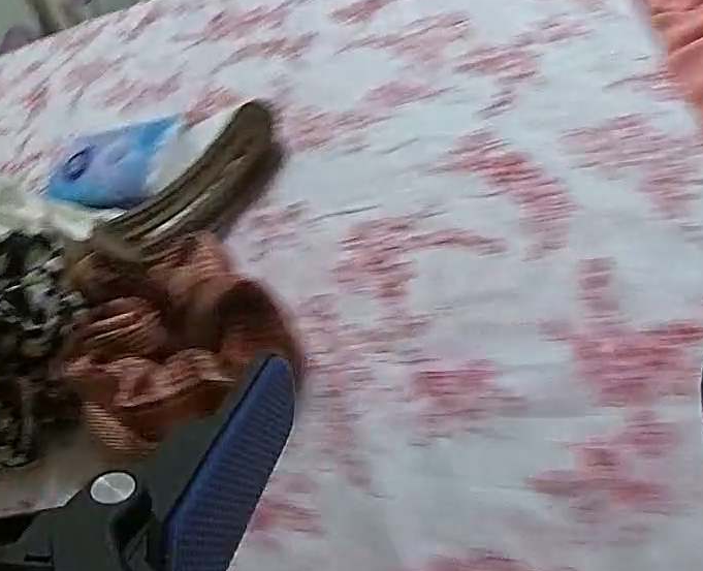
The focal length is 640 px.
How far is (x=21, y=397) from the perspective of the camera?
0.679 ft

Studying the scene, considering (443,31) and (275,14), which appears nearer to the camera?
(443,31)

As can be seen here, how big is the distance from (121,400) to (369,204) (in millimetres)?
123

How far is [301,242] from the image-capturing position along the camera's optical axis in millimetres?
252

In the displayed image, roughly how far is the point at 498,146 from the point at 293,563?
0.178 m

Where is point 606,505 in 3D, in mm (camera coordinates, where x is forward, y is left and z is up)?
(155, -65, -61)

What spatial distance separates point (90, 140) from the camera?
1.039 feet

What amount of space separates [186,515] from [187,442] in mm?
16

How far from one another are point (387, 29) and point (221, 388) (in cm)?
23.4

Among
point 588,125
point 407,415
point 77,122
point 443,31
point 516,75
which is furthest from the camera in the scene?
point 77,122

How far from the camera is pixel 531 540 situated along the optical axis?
0.157 metres

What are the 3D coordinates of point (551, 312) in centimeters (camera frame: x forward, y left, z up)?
(19.8, -6.4, -0.9)

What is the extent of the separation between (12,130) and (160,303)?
285mm

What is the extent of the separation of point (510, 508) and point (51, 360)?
15.9 cm

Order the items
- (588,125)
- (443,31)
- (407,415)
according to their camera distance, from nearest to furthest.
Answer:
1. (407,415)
2. (588,125)
3. (443,31)

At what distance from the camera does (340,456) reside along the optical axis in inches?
7.51

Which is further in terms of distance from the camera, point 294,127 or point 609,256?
point 294,127

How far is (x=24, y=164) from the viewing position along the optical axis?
0.368 metres

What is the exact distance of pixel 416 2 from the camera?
35.1cm

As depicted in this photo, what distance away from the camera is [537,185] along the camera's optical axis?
23.3 centimetres

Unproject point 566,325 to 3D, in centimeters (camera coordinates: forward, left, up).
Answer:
(19.3, -6.7, -1.4)

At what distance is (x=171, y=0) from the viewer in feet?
1.523
